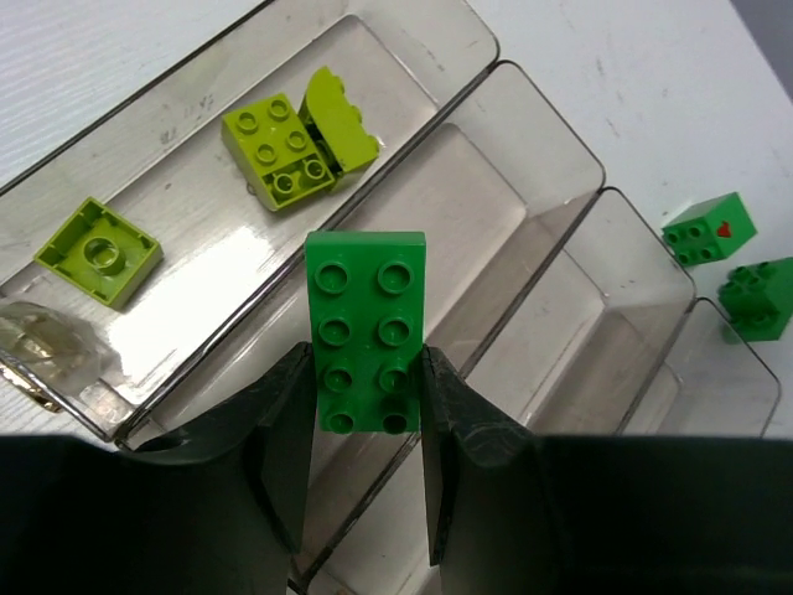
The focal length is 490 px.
**Look at the green square brick at (714, 228): is the small green brick at (364, 273) to its left or its right in the photo?**
Left.

**So the gripper opens to 1 centimeter. Is the small green brick at (364, 273) narrow enough for it?**
No.

**In this wrist-camera image, is the green square brick at (714, 228) farther from the camera than the small green brick at (364, 273) or closer to it?**
Farther.

